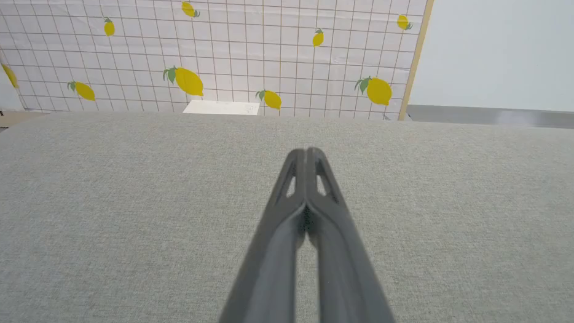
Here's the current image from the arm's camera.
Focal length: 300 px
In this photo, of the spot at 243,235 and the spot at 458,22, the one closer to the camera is the spot at 243,235.
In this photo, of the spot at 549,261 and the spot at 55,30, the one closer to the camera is the spot at 549,261.
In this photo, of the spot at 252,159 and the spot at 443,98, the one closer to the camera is the spot at 252,159.
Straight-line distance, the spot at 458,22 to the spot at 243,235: 1.069 m.
